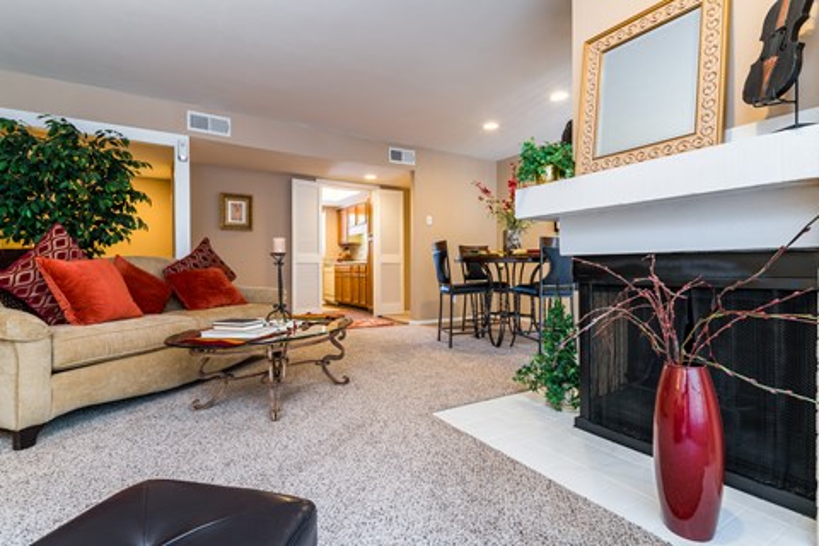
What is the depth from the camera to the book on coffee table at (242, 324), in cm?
229.9
